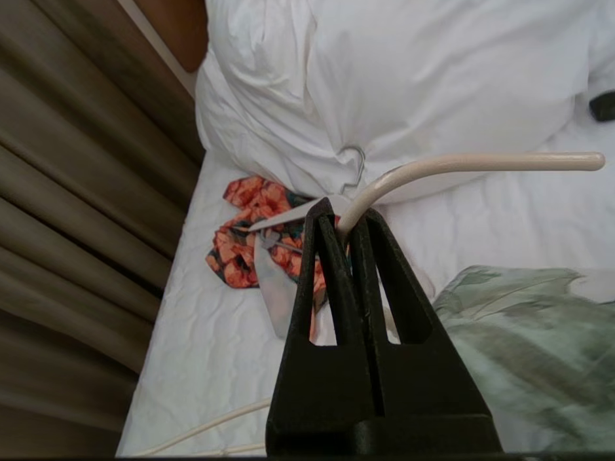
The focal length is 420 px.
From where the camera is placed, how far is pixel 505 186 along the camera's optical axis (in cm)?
74.8

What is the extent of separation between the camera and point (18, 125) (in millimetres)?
1460

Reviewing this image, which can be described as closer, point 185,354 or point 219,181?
point 185,354

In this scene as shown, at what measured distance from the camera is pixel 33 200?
141.5 cm

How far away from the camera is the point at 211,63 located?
3.415 ft

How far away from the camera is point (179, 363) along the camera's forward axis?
894 millimetres

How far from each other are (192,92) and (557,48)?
1.07 metres

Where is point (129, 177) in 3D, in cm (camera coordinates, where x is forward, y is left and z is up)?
(175.0, 73.7, 21.8)

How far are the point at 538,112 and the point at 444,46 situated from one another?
0.19 meters

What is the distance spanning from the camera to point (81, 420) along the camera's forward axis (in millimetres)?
1545

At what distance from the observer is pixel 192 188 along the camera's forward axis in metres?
1.95

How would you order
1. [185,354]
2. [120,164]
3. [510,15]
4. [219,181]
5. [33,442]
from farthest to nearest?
1. [120,164]
2. [33,442]
3. [219,181]
4. [185,354]
5. [510,15]

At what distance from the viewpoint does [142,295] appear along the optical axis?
1.66m

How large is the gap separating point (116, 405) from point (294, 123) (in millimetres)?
1429

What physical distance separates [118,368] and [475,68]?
1.68 metres

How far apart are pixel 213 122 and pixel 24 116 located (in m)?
0.88

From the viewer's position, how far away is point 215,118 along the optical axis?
1054mm

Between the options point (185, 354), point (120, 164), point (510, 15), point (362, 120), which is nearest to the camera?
point (510, 15)

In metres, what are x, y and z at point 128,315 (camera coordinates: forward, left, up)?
(1.631, 0.690, -0.329)

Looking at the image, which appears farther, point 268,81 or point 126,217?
point 126,217

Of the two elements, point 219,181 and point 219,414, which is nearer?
point 219,414

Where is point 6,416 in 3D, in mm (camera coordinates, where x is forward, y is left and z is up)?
(1387, 991, -611)

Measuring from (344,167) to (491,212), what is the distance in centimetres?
28.0
